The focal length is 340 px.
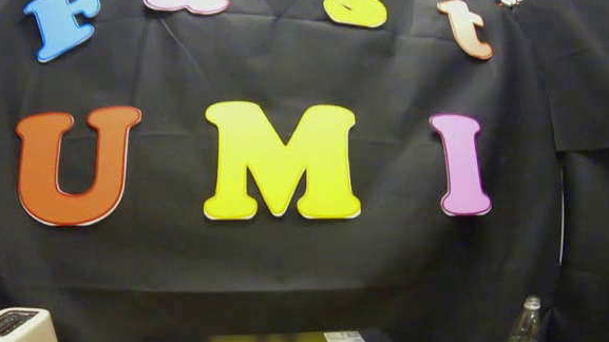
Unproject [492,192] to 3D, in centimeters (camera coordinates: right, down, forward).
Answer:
(47.6, 3.6, 76.1)

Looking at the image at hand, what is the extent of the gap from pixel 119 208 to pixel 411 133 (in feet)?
2.131

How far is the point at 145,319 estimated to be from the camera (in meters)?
0.539

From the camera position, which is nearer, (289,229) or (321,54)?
(289,229)

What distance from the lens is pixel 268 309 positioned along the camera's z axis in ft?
1.952

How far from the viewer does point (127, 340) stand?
20.49 inches

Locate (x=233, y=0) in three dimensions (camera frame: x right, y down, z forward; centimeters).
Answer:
(-15.3, -49.4, 73.0)

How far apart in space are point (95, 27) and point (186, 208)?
0.562 meters

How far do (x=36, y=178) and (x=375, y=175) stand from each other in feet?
2.377

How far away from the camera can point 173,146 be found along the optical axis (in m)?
0.631

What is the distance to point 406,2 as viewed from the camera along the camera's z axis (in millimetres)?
806

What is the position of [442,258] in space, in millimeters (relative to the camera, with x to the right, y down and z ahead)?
(319, 207, 697)

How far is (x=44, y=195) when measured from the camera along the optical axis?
540 mm

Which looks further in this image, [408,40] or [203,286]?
[408,40]

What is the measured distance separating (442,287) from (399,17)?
0.779 metres

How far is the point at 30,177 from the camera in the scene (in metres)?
0.536

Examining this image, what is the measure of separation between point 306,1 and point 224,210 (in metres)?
0.632

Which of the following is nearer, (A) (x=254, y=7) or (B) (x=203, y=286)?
(B) (x=203, y=286)

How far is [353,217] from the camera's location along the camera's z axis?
0.678m

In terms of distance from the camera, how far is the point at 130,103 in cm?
63.2

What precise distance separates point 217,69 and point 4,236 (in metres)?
0.621
